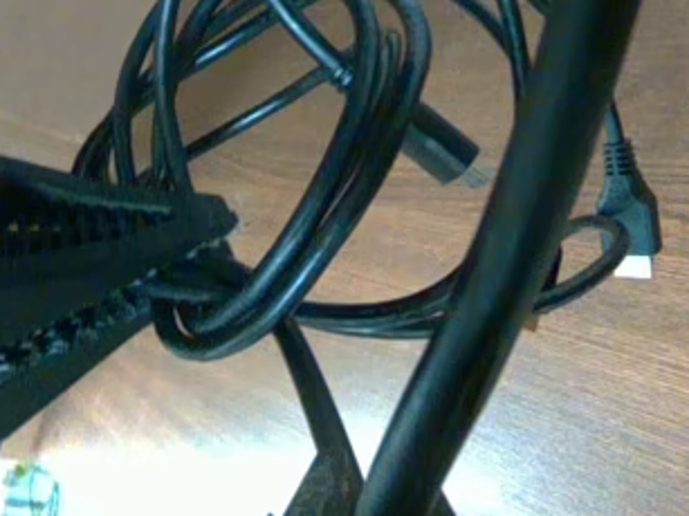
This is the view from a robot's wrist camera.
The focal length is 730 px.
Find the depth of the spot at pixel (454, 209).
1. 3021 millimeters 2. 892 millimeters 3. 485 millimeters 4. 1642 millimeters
3.
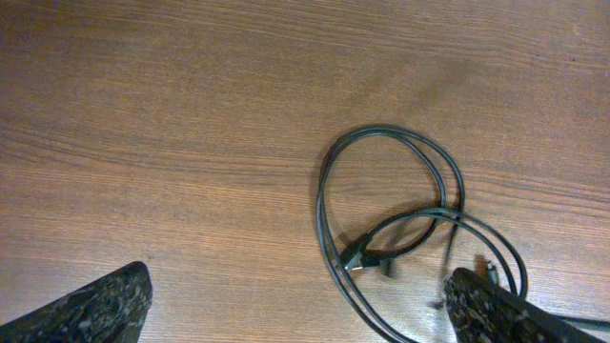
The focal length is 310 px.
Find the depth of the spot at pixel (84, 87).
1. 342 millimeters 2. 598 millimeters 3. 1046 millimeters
1.
